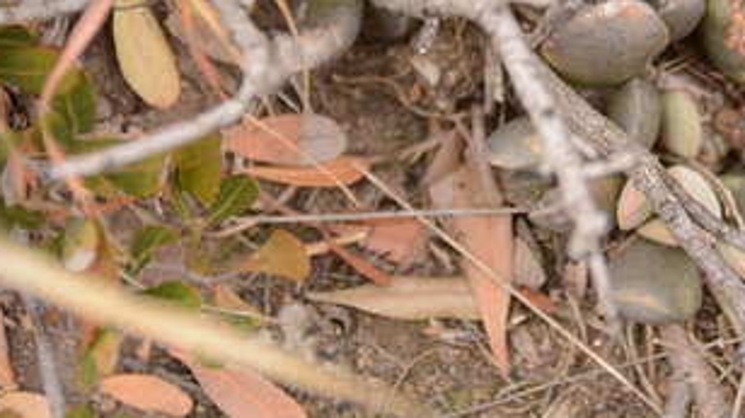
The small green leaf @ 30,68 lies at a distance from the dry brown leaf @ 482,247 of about 114 mm.
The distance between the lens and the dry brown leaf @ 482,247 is 428 mm.
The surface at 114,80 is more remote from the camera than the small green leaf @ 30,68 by 66 mm.
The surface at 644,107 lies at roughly 416 mm from the camera.
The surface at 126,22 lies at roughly 415 mm from the camera.
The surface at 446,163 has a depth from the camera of 435 mm.
